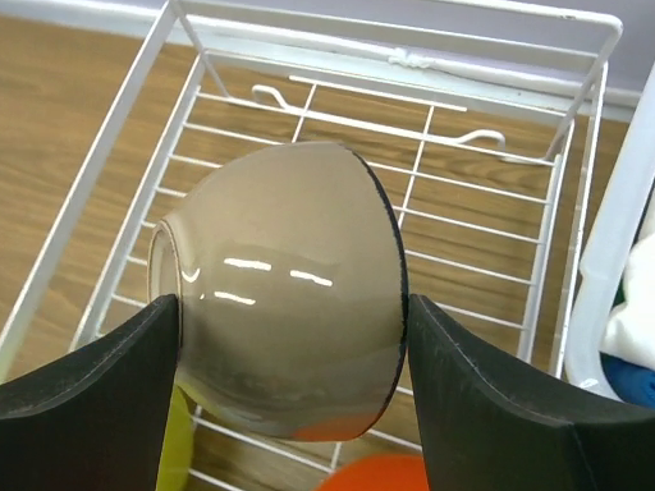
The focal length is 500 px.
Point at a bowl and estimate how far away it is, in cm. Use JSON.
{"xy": [280, 285], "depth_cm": 14.1}
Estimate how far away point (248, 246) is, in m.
0.144
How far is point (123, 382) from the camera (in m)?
0.099
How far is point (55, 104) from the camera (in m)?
0.453
